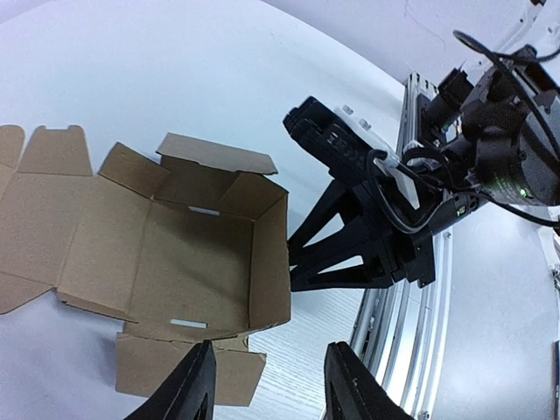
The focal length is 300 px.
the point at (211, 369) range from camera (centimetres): 9.3
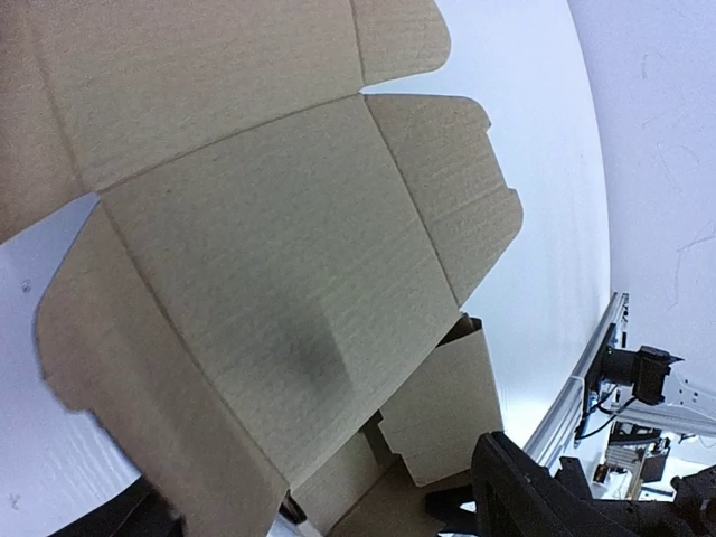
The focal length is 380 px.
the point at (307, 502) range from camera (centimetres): 18.1
